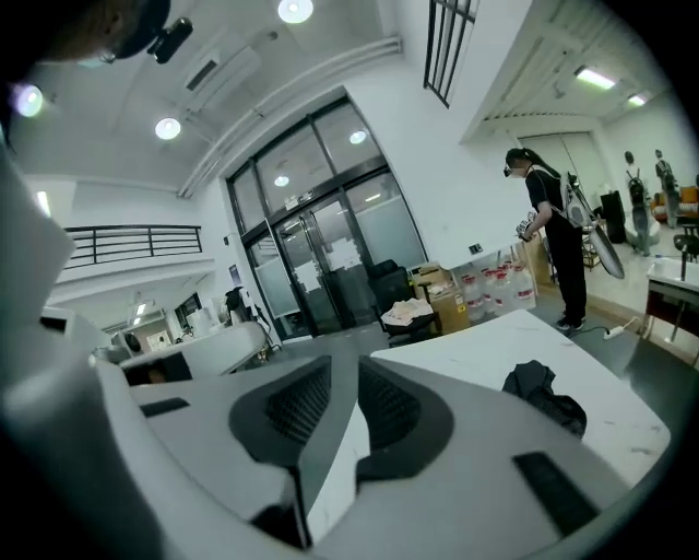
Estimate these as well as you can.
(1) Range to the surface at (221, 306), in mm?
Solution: About 3373 mm.
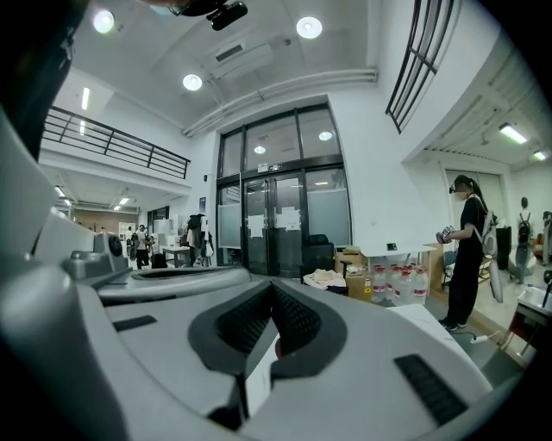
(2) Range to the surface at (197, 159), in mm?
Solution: About 3848 mm.
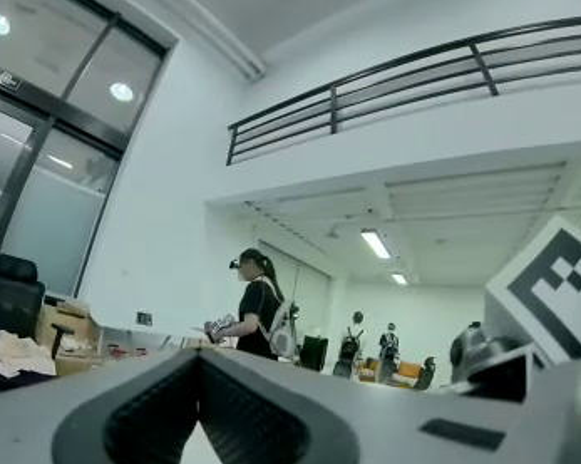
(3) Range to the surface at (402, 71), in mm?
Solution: About 2432 mm.
